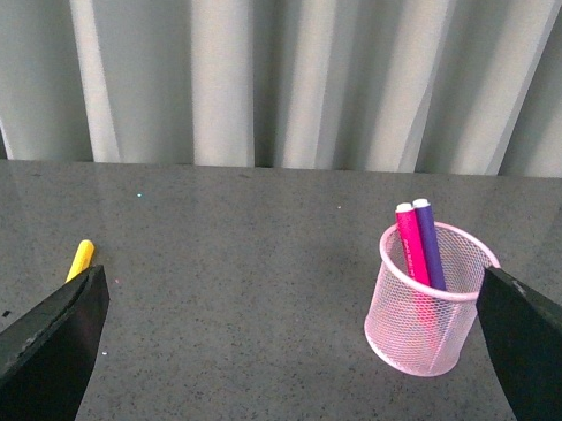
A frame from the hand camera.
Question: how far sideways is the purple pen seen at (424, 213) from the tool tip
Use inches. Tell me briefly.
Answer: Just about 4.8 in to the right.

Question: What direction, left or right, puts the gripper in line with the yellow marker seen at (83, 255)? Tell me briefly.
Answer: left

Question: Determine if the end effector, advanced 10 in along its pointing direction, would still be short of the purple pen seen at (424, 213).
Answer: nope

Question: If the hand keeps moving straight where it points, how far until the fingertips are level with the yellow marker seen at (83, 255) (inches)? Tell me briefly.
Answer: 11.4 in in the pointing direction.

